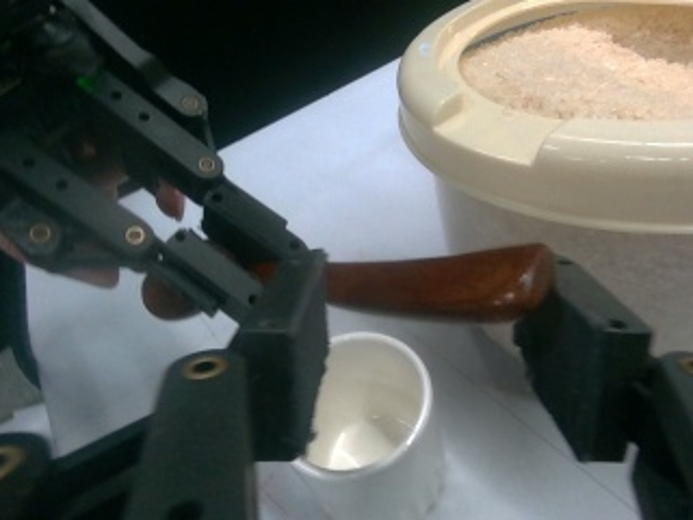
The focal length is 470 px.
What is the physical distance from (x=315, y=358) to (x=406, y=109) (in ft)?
0.416

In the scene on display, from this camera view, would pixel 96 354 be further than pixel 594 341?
Yes

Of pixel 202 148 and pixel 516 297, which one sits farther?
pixel 202 148

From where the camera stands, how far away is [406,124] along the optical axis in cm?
18.8

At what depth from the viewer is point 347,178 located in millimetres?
431

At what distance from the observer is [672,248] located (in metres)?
0.139

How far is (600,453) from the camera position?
2.98 inches

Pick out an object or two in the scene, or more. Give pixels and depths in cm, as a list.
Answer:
- wooden spoon (432, 284): 9.5 cm

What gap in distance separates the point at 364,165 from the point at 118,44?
0.982ft

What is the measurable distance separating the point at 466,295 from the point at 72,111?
14.3 centimetres

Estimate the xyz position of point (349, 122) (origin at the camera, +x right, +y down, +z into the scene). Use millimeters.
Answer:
(5, -150, 514)

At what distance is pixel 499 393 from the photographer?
9.47 inches

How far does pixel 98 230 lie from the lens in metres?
0.135

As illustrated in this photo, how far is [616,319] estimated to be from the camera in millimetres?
73

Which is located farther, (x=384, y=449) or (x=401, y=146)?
(x=401, y=146)

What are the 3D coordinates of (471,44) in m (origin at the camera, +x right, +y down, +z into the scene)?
(0.060, -0.104, 0.222)

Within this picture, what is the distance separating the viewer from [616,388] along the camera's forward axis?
0.072 metres

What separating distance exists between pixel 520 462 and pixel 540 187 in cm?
14.2
